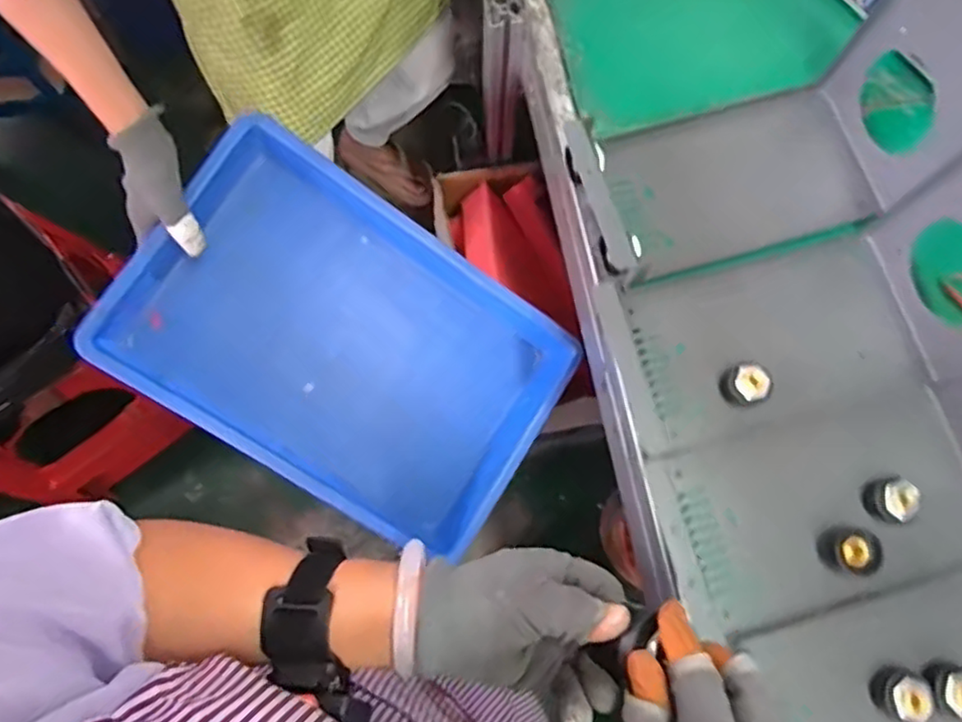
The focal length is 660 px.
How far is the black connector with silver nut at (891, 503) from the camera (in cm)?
54.2
